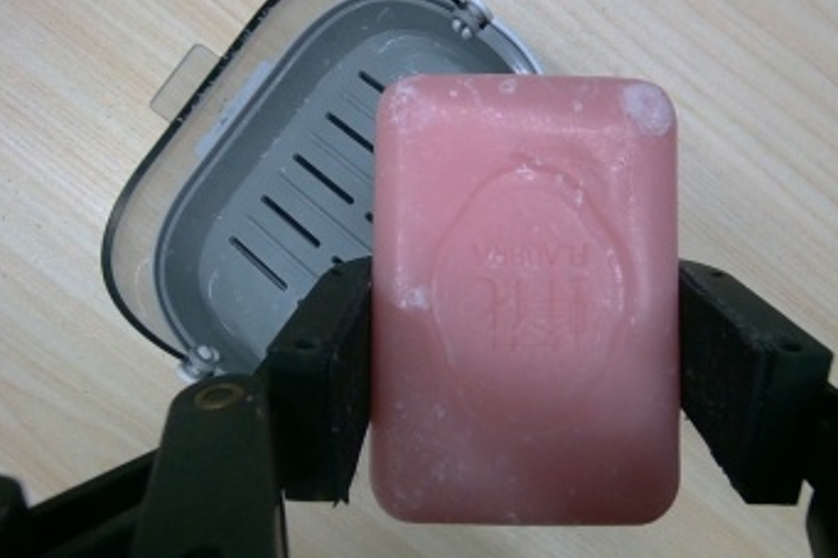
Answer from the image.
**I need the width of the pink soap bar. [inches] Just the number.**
1.9

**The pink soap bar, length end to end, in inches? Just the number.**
2.8

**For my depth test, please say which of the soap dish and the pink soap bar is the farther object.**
soap dish

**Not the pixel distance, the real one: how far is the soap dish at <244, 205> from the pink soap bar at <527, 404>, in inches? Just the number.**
4.9

